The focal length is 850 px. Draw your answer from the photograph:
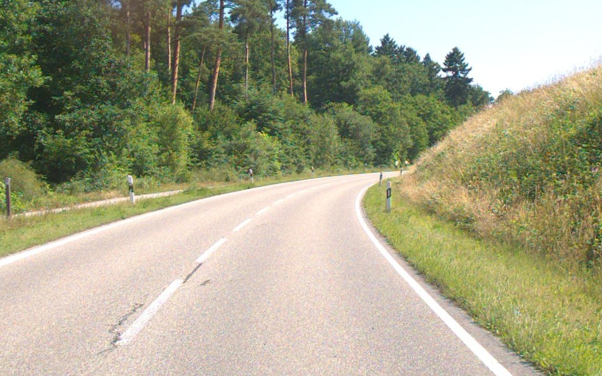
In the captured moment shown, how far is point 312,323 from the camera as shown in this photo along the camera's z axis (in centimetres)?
817

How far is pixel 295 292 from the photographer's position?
396 inches

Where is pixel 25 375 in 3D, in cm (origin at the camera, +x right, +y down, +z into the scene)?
(-194, 126, 598)

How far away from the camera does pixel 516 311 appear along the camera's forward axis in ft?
26.7

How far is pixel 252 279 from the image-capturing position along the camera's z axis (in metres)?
10.9

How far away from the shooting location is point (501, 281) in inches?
396

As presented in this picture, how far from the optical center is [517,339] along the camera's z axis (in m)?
7.46

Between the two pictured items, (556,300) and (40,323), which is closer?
(40,323)

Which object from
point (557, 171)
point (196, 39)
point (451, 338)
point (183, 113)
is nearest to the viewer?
point (451, 338)

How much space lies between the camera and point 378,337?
7.51 m

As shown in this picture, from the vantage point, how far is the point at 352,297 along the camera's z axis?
9713 millimetres

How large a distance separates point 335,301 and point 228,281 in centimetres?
179

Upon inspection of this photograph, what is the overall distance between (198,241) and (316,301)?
6768 mm

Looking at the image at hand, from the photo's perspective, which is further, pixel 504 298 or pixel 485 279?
pixel 485 279

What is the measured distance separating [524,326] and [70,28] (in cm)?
3551

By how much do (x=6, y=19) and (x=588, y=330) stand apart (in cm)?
2601

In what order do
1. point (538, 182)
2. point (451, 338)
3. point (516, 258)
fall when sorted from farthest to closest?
point (538, 182) > point (516, 258) > point (451, 338)

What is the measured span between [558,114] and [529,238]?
9.58 metres

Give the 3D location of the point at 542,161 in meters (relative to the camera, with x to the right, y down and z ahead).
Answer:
(5.52, -0.58, 19.68)

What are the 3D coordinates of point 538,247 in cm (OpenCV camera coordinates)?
(364, 87, 1320)

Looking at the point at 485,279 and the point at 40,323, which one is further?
the point at 485,279

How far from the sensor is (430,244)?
47.4 ft

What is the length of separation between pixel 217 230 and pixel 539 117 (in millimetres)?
10934
